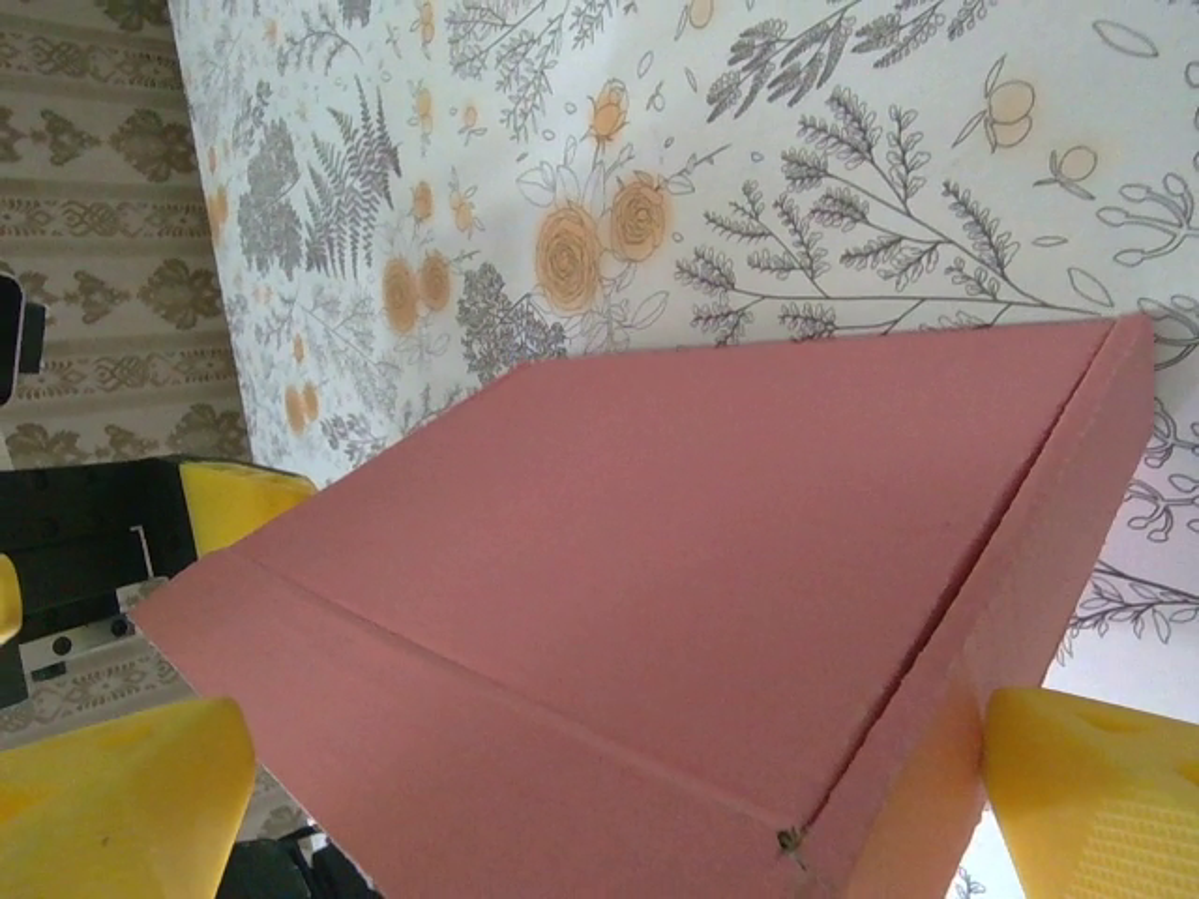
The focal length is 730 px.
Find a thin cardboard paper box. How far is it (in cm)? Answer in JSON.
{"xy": [660, 609], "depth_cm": 10.7}
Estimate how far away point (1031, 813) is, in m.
0.084
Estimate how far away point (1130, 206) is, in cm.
14.6
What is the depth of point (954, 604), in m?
0.090
